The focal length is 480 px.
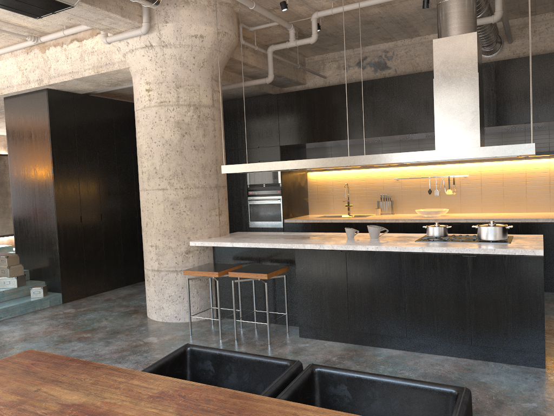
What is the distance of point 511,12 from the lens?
6.74 meters

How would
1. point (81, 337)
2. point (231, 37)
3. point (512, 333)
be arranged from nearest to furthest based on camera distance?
1. point (512, 333)
2. point (81, 337)
3. point (231, 37)

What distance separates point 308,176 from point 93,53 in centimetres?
424

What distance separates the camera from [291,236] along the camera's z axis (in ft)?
17.8

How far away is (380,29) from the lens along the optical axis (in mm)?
7229

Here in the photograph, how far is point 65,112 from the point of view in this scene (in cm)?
688

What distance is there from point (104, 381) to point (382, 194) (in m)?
6.68

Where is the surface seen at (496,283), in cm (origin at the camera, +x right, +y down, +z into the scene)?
(179, 62, 391)

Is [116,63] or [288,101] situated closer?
[116,63]

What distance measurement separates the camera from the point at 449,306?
4102mm

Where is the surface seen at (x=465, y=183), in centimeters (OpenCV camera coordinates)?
(294, -38, 751)

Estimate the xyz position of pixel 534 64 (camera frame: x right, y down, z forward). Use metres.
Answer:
(3.26, -1.81, 6.06)

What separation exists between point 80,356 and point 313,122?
4752 mm

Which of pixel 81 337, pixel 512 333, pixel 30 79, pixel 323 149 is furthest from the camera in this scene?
pixel 323 149

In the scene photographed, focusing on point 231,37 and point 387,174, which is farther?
point 387,174

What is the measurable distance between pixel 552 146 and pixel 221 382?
6.43 meters

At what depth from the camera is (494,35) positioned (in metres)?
6.37

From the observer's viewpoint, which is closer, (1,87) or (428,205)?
(1,87)

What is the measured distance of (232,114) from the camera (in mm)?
8294

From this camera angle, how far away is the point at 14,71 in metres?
6.73

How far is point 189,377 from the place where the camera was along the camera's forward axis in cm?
250

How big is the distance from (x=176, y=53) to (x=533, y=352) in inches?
180

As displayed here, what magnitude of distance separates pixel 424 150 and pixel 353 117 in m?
1.40
